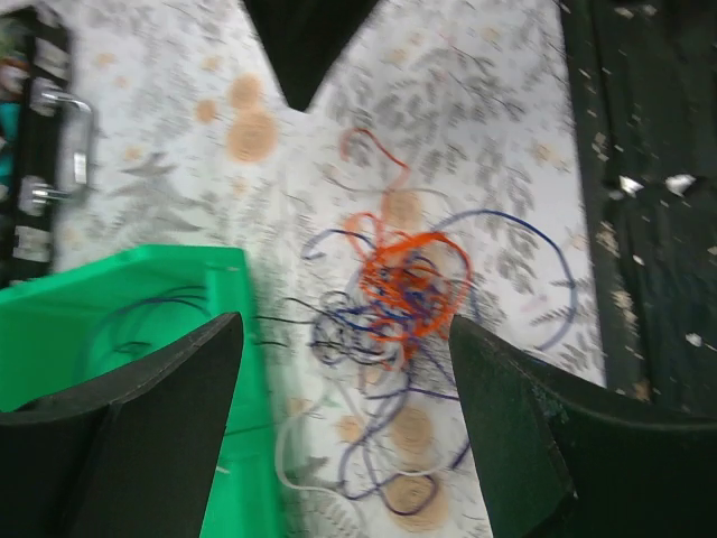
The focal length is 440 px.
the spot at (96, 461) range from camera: 6 centimeters
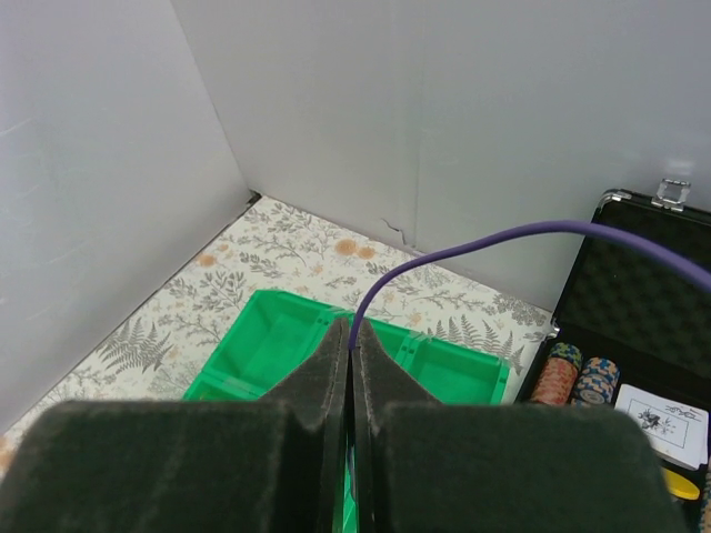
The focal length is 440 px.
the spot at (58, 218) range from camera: 63 centimeters
